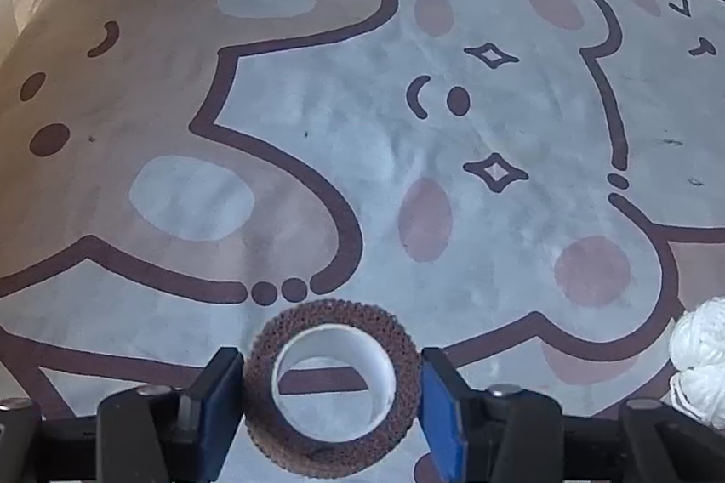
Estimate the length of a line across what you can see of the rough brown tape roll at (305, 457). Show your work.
Actual size ≈ 4.2 cm
Edge pixels: (331, 299), (331, 477)
Size in pixels = 477 - 299 = 178 px
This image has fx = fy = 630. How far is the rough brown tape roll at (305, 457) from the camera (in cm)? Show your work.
Distance = focal length * actual size / size in pixels = 630 * 4.2 / 178 = 14.9 cm
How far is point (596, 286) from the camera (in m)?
0.316
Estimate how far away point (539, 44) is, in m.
0.425
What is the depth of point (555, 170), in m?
0.358
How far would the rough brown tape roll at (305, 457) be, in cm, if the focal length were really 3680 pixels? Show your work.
Distance = focal length * actual size / size in pixels = 3680 * 4.2 / 178 = 86.8 cm
